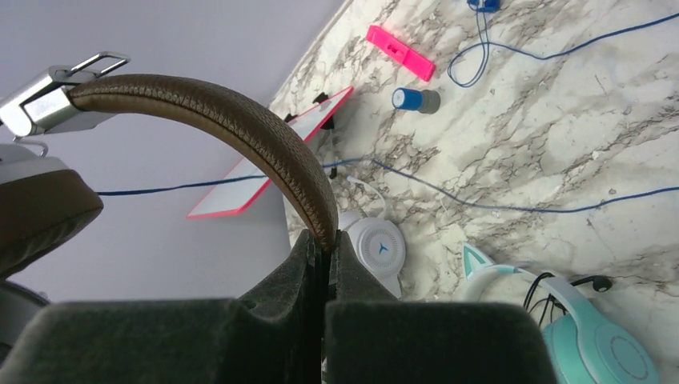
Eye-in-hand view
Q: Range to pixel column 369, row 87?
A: 603 mm
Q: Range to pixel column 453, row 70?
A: 453 mm
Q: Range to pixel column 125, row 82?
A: 111 mm
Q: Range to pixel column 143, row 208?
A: 817 mm
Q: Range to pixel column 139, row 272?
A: 783 mm
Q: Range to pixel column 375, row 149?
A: 600 mm
